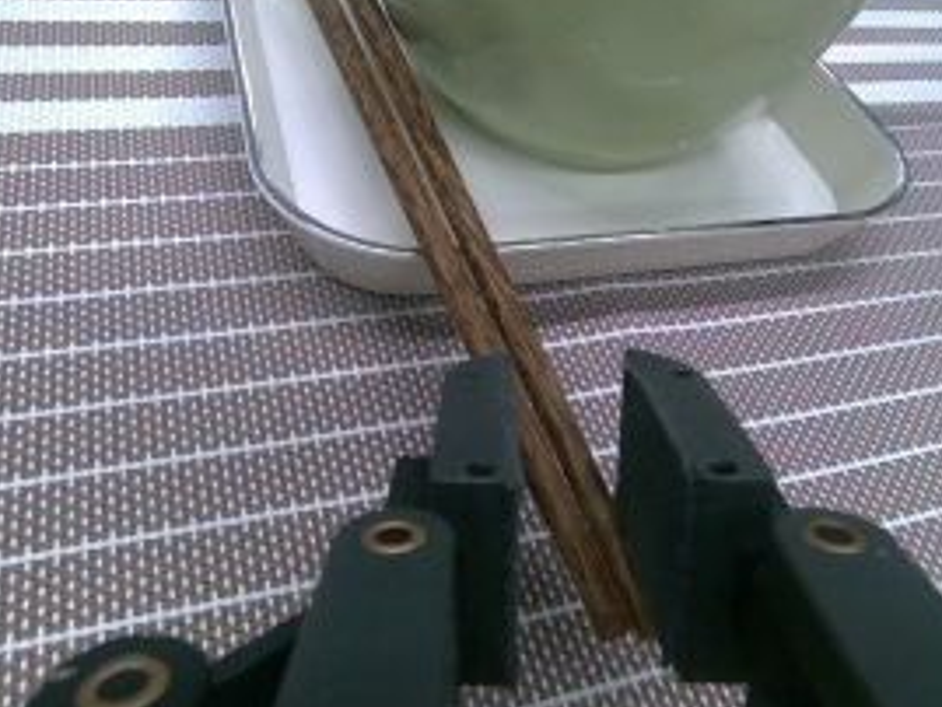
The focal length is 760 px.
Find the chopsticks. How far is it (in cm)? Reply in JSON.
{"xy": [446, 218], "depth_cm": 13.7}
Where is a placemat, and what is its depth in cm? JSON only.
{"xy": [8, 306], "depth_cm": 13.6}
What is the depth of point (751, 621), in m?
0.08
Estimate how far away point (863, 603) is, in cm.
6.2
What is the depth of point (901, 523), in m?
0.14
